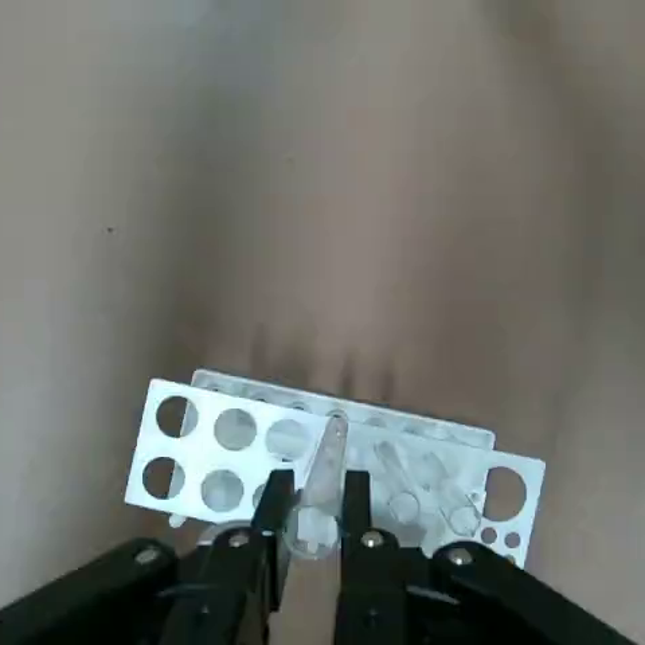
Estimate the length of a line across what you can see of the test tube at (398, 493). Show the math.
Physical span: about 4.8 cm
Opposite edges: (376, 444), (411, 522)
Apparent span = sqrt((411 - 376)^2 + (522 - 444)^2) = 85 px
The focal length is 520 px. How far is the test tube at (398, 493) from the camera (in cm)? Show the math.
Depth = focal length * physical span / apparent span = 520 * 4.8 / 85 = 29.4 cm
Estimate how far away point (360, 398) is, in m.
0.383
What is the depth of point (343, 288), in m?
0.383
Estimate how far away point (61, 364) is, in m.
0.375
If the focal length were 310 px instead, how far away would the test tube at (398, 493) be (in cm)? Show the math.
Depth = focal length * physical span / apparent span = 310 * 4.8 / 85 = 17.5 cm
